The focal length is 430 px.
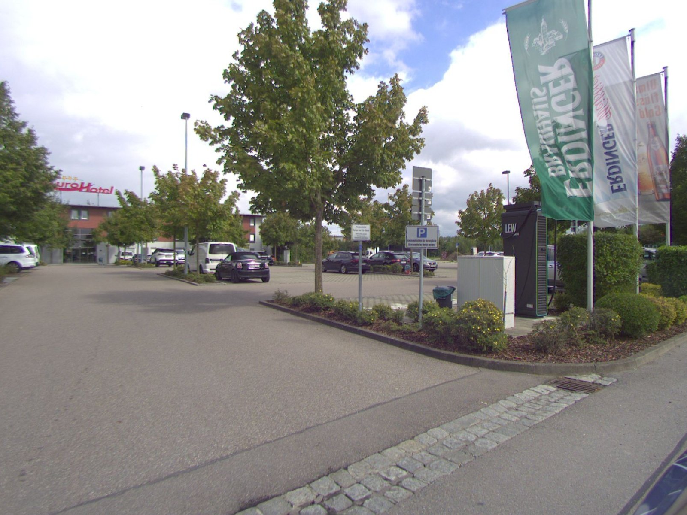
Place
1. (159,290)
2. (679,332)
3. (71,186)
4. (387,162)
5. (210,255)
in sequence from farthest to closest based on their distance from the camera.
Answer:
1. (71,186)
2. (210,255)
3. (159,290)
4. (387,162)
5. (679,332)

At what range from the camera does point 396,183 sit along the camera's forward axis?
35.5 feet

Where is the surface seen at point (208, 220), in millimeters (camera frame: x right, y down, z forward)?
(-6152, -1631, 19380)

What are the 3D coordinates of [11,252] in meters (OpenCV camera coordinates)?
(-19.91, -0.32, 25.57)

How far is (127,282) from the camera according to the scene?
1866 centimetres

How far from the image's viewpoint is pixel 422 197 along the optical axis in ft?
87.2

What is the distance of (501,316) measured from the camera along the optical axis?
20.7 feet

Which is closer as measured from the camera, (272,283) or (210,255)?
(272,283)

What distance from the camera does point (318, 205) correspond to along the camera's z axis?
395 inches

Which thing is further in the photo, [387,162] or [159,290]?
[159,290]

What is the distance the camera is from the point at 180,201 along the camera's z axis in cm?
2096

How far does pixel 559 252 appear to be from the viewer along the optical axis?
890cm

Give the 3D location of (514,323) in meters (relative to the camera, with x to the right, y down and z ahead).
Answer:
(3.13, 1.16, 7.83)

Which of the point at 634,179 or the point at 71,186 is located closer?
the point at 634,179

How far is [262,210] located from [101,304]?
4.87 meters

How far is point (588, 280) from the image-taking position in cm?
958

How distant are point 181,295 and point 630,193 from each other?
1255cm

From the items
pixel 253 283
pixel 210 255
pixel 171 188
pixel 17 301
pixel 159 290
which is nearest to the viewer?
pixel 17 301

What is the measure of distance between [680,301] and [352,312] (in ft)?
21.3

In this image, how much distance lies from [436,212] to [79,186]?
6038 centimetres

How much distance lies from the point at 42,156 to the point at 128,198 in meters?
16.6

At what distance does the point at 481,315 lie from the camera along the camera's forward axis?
19.5 feet

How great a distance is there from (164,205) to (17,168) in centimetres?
814
